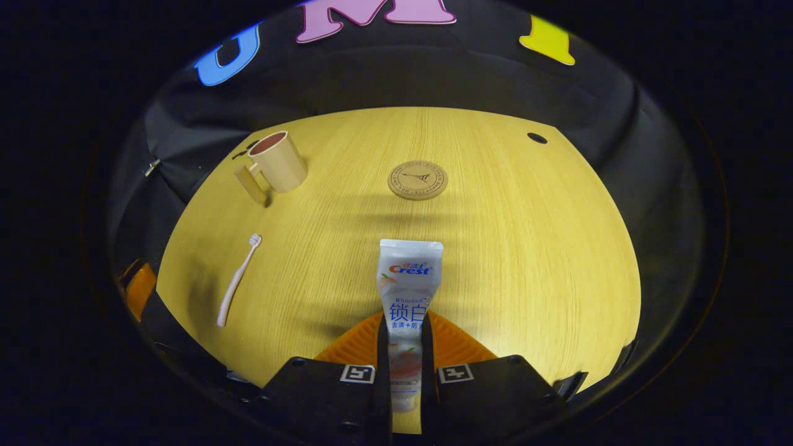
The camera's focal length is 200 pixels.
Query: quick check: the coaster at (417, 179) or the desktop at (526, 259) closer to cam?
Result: the desktop
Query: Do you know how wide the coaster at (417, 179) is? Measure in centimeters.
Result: About 9 cm across.
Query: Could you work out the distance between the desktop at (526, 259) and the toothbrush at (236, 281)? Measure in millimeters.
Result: Best guess: 408 mm.
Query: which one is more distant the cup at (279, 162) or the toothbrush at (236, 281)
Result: That's the cup.
